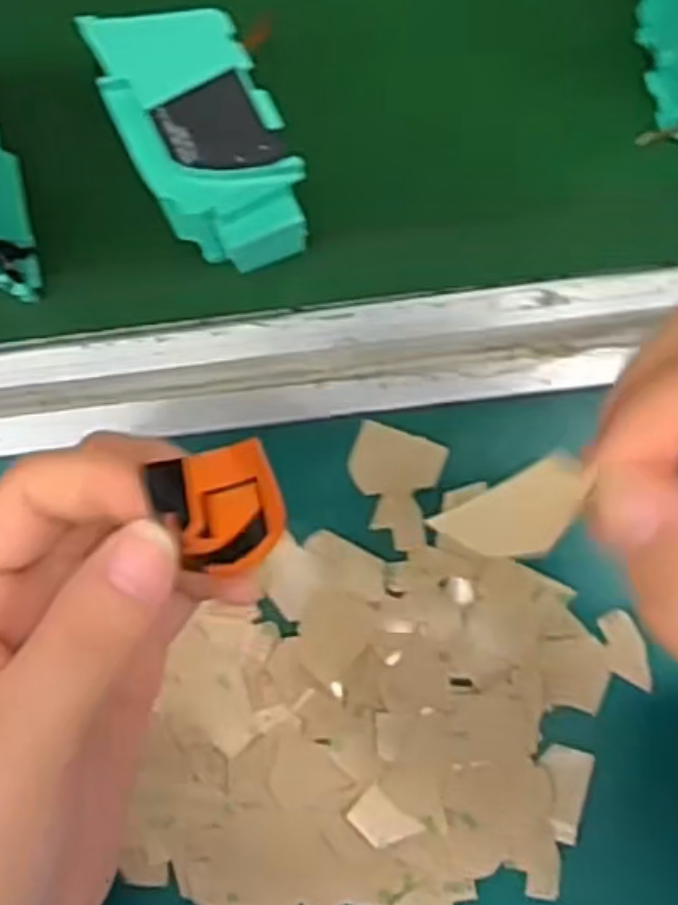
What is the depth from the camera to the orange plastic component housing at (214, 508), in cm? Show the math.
Edge pixels: (153, 512), (277, 480)
Actual size across the view ≈ 2.5 cm
Size in pixels = √((277 − 153)² + (512 − 480)²) = 128 px
Focal length ≈ 980 px
Depth = focal length × actual size / size in pixels = 980 × 2.5 / 128 = 19.1 cm
